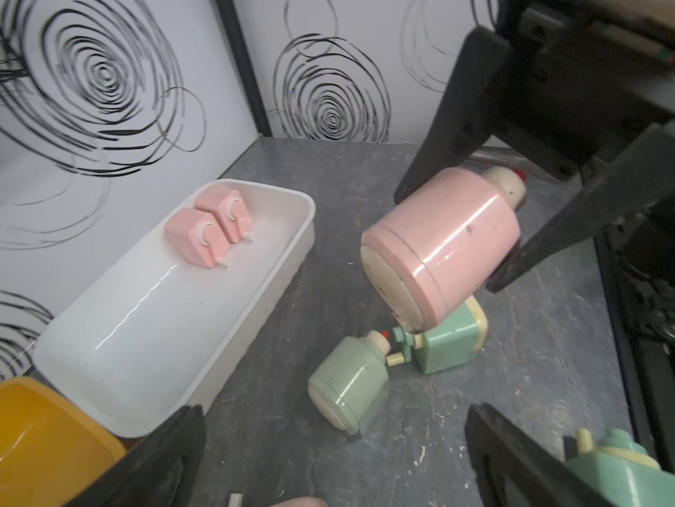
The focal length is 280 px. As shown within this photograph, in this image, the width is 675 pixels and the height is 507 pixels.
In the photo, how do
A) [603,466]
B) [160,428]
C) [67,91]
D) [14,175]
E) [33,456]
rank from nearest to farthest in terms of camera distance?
[160,428] < [603,466] < [33,456] < [14,175] < [67,91]

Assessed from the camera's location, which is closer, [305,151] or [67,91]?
[67,91]

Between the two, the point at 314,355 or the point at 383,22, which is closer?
the point at 314,355

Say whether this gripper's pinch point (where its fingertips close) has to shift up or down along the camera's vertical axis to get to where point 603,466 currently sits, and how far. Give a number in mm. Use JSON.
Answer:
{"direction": "down", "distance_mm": 85}

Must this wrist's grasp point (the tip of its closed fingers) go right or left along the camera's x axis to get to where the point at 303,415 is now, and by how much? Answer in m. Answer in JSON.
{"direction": "left", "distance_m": 0.037}

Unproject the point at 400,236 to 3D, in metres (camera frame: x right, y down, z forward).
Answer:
(0.027, -0.007, 0.125)

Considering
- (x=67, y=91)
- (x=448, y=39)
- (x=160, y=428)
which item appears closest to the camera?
(x=160, y=428)

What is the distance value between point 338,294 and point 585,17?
13.41 inches

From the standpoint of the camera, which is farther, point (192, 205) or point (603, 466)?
point (192, 205)

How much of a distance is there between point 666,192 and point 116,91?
2.233 ft

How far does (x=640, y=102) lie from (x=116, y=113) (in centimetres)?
65.9

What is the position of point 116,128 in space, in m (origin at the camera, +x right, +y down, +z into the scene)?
(-0.393, -0.208, 0.496)

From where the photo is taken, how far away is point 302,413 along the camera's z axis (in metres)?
0.314

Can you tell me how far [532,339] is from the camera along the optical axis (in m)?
0.330

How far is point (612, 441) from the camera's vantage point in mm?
211

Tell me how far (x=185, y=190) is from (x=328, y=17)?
45.9cm

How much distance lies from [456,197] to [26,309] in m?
0.609

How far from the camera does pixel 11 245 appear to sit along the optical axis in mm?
397

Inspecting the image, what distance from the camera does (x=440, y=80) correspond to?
0.588 metres

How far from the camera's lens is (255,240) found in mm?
500

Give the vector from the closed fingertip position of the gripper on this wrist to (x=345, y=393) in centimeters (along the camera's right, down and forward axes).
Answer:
(0.8, 5.9, 14.1)

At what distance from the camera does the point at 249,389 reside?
0.339 m

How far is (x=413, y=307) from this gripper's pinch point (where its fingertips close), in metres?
0.054

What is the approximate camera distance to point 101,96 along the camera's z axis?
47.1cm

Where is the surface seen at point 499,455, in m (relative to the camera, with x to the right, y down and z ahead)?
(0.045, 0.053, 0.080)

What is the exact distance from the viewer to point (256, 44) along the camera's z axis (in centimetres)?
67.7

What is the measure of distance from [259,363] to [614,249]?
0.485 metres
